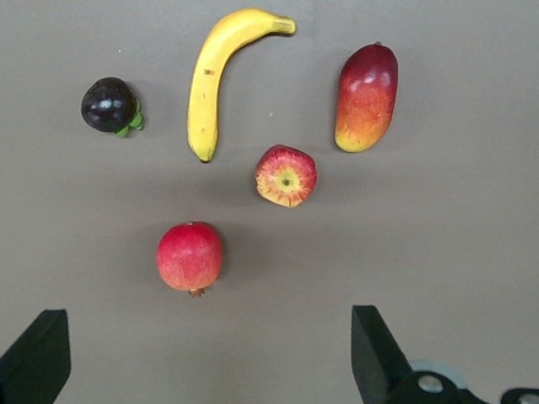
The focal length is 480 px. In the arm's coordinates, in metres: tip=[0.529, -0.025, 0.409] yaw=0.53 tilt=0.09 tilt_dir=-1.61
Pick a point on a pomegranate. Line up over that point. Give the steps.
Pomegranate: pixel (188, 250)
Going straight down, the gripper lands at: (251, 133)
Offset right in the picture ≈ -0.070 m
Offset up in the picture ≈ -0.120 m
Picture right, in the arm's axes = (cos(yaw), sin(yaw)) = (cos(0.53), sin(0.53)) = (0.863, 0.506)
Picture up, in the arm's axes = (-sin(yaw), cos(yaw)) = (-0.506, 0.863)
Move = offset right × picture right + offset up × picture up = -0.070 × (0.863, 0.506) + (-0.120) × (-0.506, 0.863) = (0.000, -0.139) m
Goal = tip + move = (0.529, -0.025) + (0.000, -0.139) = (0.529, -0.164) m
Length of the move = √(0.000² + (-0.139)²) = 0.139 m
Lined up to begin with (within 0.02 m)? 0.139 ≥ 0.02, so no
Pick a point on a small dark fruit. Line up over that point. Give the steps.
Small dark fruit: pixel (109, 104)
Going straight down, the gripper lands at: (251, 133)
Offset right in the picture ≈ -0.151 m
Offset up in the picture ≈ 0.043 m
Picture right, in the arm's axes = (cos(yaw), sin(yaw)) = (cos(0.53), sin(0.53)) = (0.863, 0.506)
Picture up, in the arm's axes = (-sin(yaw), cos(yaw)) = (-0.506, 0.863)
Move = offset right × picture right + offset up × picture up = -0.151 × (0.863, 0.506) + 0.043 × (-0.506, 0.863) = (-0.152, -0.039) m
Goal = tip + move = (0.529, -0.025) + (-0.152, -0.039) = (0.377, -0.064) m
Length of the move = √((-0.152)² + (-0.039)²) = 0.157 m
Lined up to begin with (within 0.02 m)? 0.157 ≥ 0.02, so no
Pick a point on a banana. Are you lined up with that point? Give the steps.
Banana: pixel (244, 26)
Going straight down, the gripper lands at: (251, 133)
Offset right in the picture ≈ -0.005 m
Offset up in the picture ≈ 0.124 m
Picture right, in the arm's axes = (cos(yaw), sin(yaw)) = (cos(0.53), sin(0.53)) = (0.863, 0.506)
Picture up, in the arm's axes = (-sin(yaw), cos(yaw)) = (-0.506, 0.863)
Move = offset right × picture right + offset up × picture up = -0.005 × (0.863, 0.506) + 0.124 × (-0.506, 0.863) = (-0.067, 0.104) m
Goal = tip + move = (0.529, -0.025) + (-0.067, 0.104) = (0.462, 0.079) m
Length of the move = √((-0.067)² + 0.104²) = 0.124 m
Lined up (within 0.02 m)? 0.124 ≥ 0.02, so no
